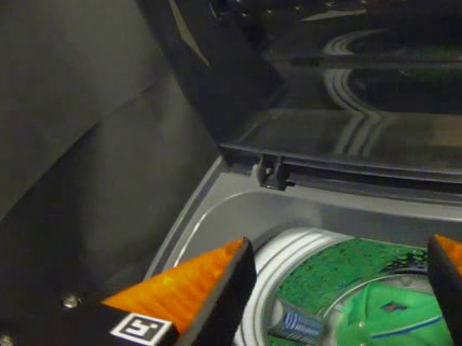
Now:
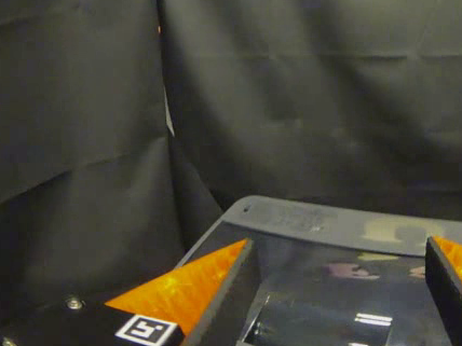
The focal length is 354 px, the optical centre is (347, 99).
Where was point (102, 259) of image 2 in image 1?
[151, 205]
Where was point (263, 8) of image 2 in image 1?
out of view
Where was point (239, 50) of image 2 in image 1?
out of view
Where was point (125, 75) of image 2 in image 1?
[127, 7]
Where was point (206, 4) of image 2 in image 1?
out of view
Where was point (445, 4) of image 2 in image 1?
out of view
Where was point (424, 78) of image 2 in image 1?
out of view
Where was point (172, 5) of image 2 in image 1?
out of view
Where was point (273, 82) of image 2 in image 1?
out of view
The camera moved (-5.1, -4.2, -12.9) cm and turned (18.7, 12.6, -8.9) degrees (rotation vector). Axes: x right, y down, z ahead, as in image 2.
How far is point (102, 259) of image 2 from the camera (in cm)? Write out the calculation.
Same point in image 1: (151, 205)
Lens distortion: too large to triangulate
Depth: about 56.1 cm
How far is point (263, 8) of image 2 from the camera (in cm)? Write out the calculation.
Same point in image 1: out of view, so can't triangulate
Depth: about 73.7 cm
